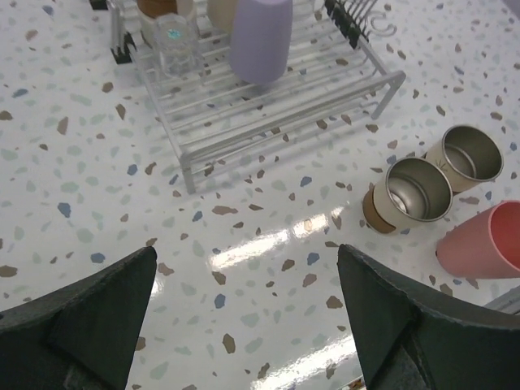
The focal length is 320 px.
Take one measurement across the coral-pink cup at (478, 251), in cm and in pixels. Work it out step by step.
Real span ≈ 7.3 cm
Endpoints: (478, 214), (478, 278)
Span in the image = 278 - 214 = 64 px
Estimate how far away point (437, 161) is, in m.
0.381
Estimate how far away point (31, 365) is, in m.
0.066
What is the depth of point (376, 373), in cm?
10.0
